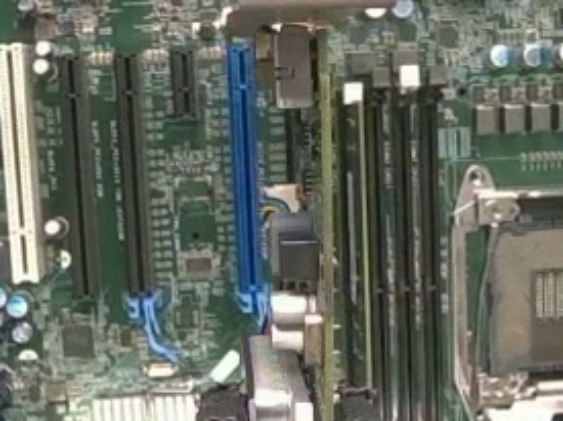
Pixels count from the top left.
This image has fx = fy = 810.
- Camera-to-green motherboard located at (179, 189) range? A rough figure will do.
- 299 millimeters from the camera.
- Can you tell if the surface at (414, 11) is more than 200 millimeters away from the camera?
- Yes
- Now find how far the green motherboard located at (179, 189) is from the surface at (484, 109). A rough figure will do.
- Somewhere around 117 millimeters.
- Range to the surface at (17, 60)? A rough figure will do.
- I'd estimate 275 millimeters.
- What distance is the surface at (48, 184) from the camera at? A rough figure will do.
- Somewhere near 293 millimeters.
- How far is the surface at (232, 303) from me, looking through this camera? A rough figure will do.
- Looks like 306 millimeters.
